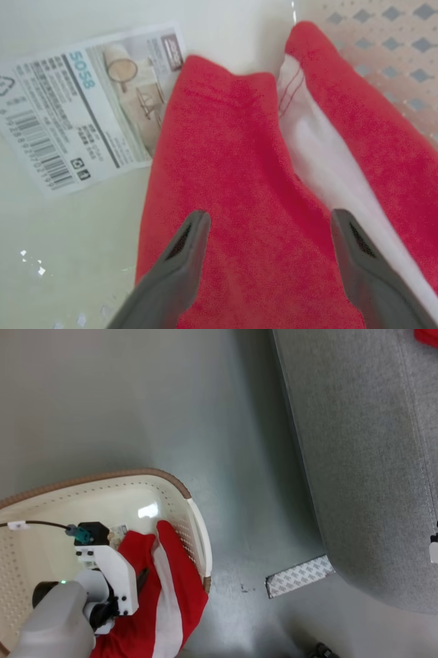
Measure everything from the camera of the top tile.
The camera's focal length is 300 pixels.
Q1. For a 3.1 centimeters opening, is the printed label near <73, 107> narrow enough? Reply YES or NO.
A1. NO

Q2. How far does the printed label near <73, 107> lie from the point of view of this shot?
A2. 13.7 centimeters

